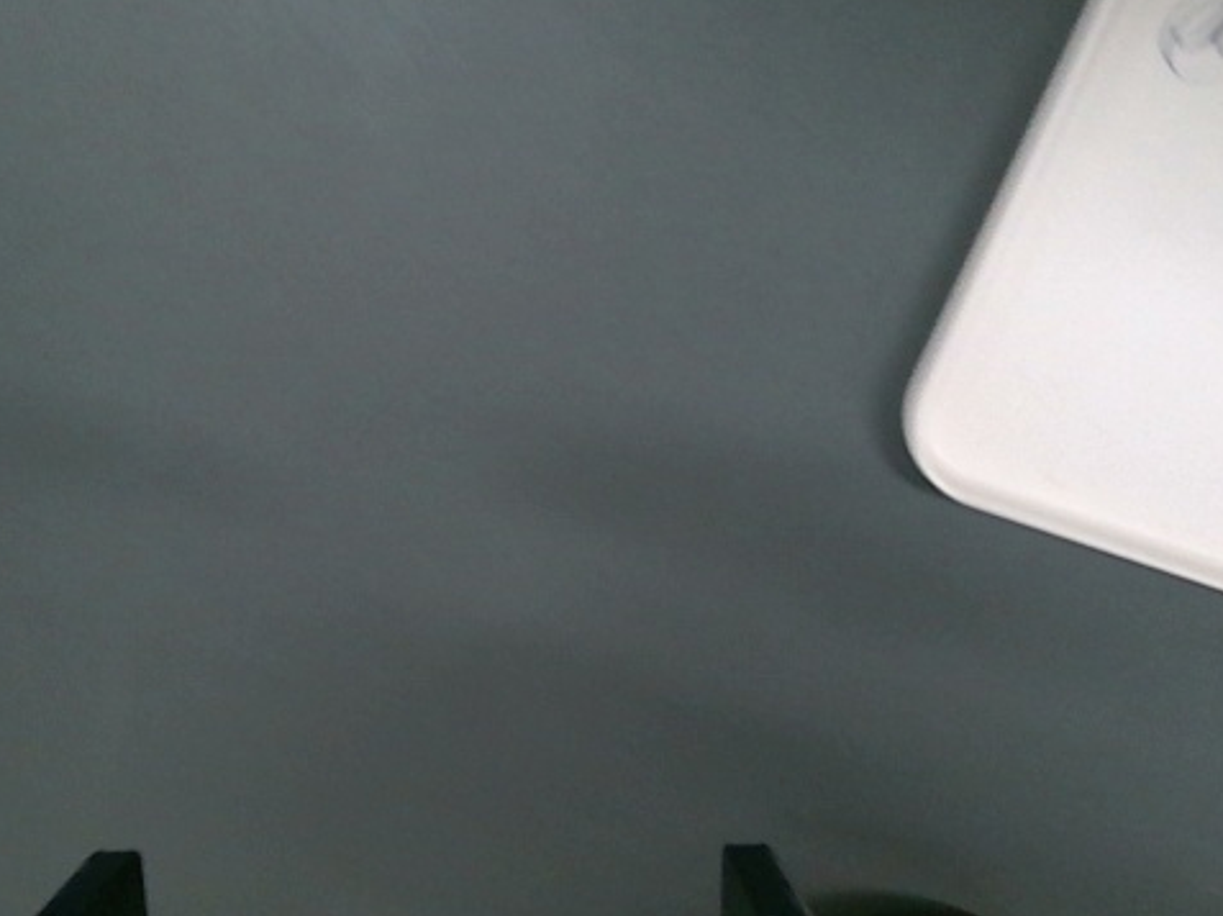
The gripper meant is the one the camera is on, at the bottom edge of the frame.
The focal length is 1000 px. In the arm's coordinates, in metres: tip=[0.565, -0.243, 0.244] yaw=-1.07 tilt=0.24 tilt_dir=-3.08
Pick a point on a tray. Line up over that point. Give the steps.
Tray: at (1160, 296)
Where the gripper would land: (535, 507)
Offset right in the image ≈ 0.222 m
Offset up in the image ≈ 0.081 m
Image right, in the arm's axes = (cos(yaw), sin(yaw)) = (cos(-1.07), sin(-1.07)) = (0.480, -0.877)
Image up, in the arm's axes = (-sin(yaw), cos(yaw)) = (0.877, 0.480)
Move = offset right * image right + offset up * image up = 0.222 * (0.480, -0.877) + 0.081 * (0.877, 0.480) = (0.178, -0.156) m
New position = tip + move = (0.565, -0.243) + (0.178, -0.156) = (0.743, -0.399) m
Length of the move = sqrt(0.178^2 + (-0.156)^2) = 0.237 m
Lined up before moving (within 0.02 m)? 0.237 >= 0.02, so no
